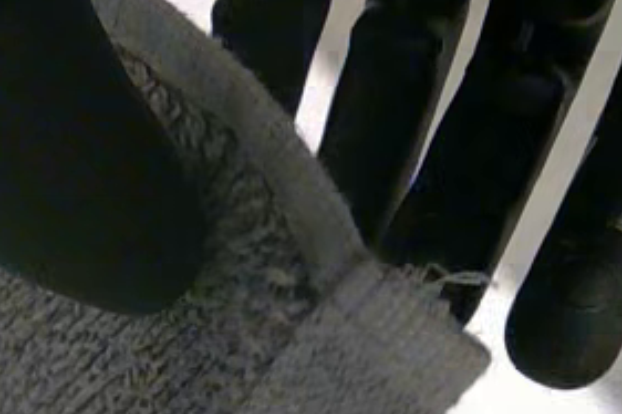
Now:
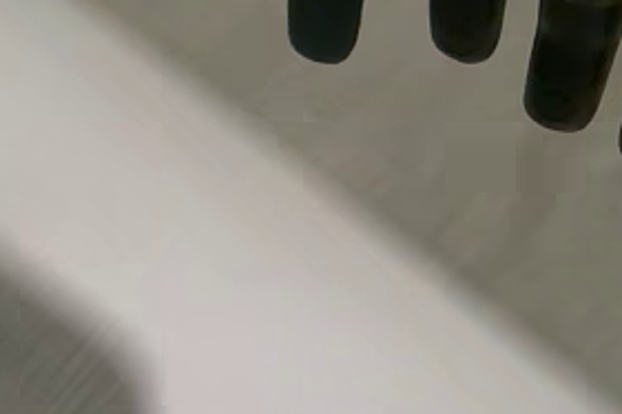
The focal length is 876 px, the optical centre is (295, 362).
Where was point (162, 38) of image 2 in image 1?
out of view
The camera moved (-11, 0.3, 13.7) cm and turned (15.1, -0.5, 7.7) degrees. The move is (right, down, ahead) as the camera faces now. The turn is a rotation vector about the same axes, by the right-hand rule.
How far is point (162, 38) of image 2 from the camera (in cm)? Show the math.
Match in image 1: out of view, so can't triangulate
Depth ≈ 81.0 cm
